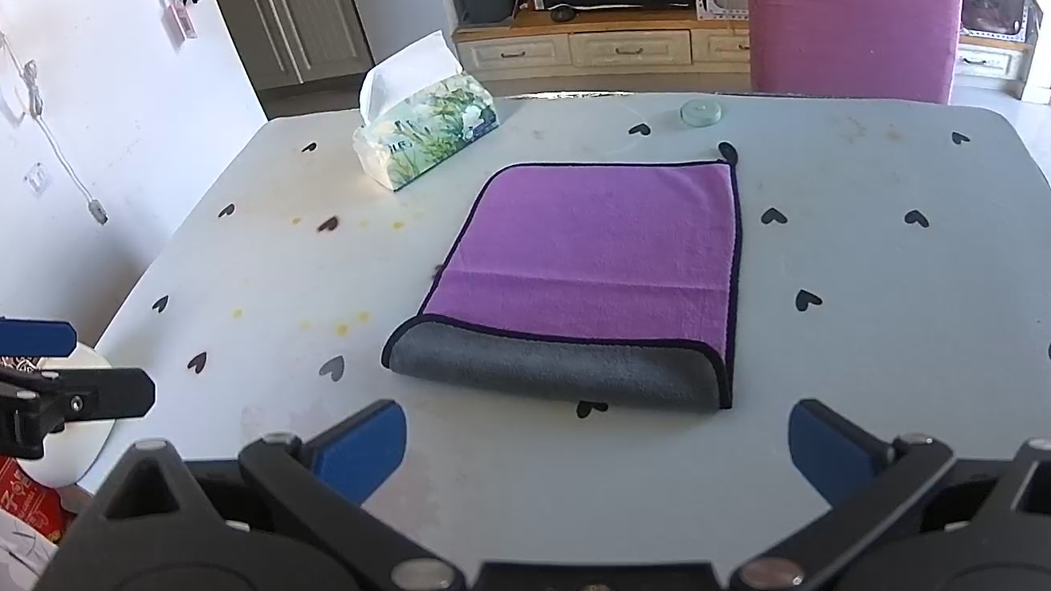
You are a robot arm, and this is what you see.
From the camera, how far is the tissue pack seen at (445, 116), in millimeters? 710 mm.
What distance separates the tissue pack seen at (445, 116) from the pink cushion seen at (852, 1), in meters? approx 1.577 m
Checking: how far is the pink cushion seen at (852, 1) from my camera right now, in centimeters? Close to 170.5 cm.
